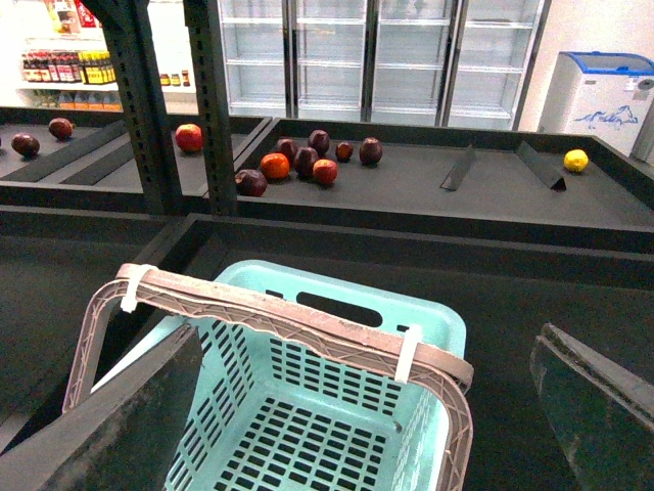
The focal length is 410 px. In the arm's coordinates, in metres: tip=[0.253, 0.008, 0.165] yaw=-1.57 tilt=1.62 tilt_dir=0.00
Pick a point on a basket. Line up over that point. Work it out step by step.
Basket: at (442, 325)
Going straight down, the gripper lands: below the picture
Offset right in the picture ≈ 0.122 m
Offset up in the picture ≈ 0.267 m
Picture right, in the arm's axes = (cos(yaw), sin(yaw)) = (cos(-1.57), sin(-1.57)) = (0.001, -1.000)
Picture up, in the arm's axes = (-sin(yaw), cos(yaw)) = (1.000, 0.001)
Move = offset right × picture right + offset up × picture up = 0.122 × (0.001, -1.000) + 0.267 × (1.000, 0.001) = (0.267, -0.122) m
Goal = tip + move = (0.253, 0.008) + (0.267, -0.122) = (0.520, -0.114) m
Distance to move = √(0.267² + (-0.122)²) = 0.294 m
Lined up before the move (within 0.02 m)? 0.294 ≥ 0.02, so no
